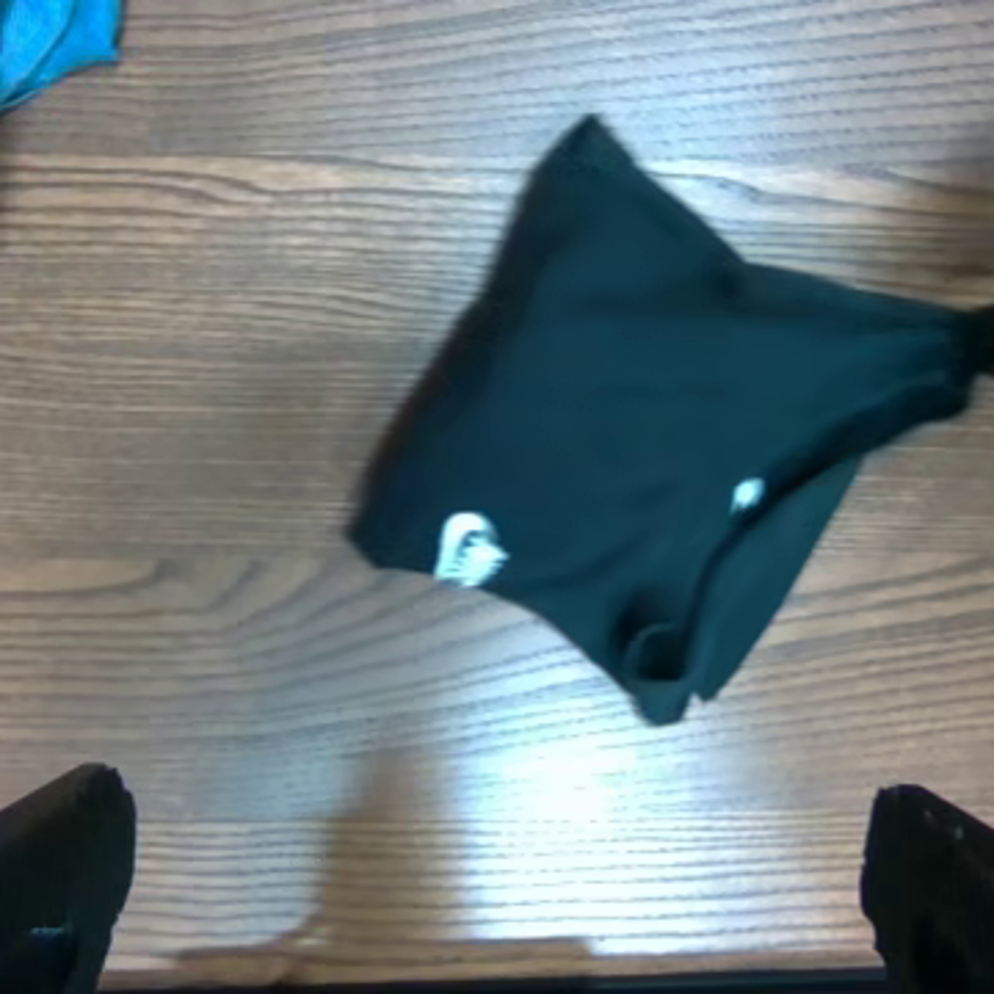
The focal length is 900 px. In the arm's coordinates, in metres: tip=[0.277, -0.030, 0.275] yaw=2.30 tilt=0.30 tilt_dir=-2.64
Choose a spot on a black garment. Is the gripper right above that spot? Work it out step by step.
Black garment: at (664, 390)
Going straight down, the gripper lands at: (456, 471)
Offset right in the image ≈ 0.084 m
Offset up in the image ≈ 0.032 m
Image right, in the arm's axes = (cos(yaw), sin(yaw)) = (cos(2.30), sin(2.30)) = (-0.666, 0.746)
Image up, in the arm's axes = (-sin(yaw), cos(yaw)) = (-0.746, -0.666)
Move = offset right * image right + offset up * image up = 0.084 * (-0.666, 0.746) + 0.032 * (-0.746, -0.666) = (-0.080, 0.041) m
Target = tip + move = (0.277, -0.030) + (-0.080, 0.041) = (0.197, 0.011) m
Distance to move = sqrt((-0.080)^2 + 0.041^2) = 0.090 m
Lined up (within 0.02 m)? 0.090 >= 0.02, so no
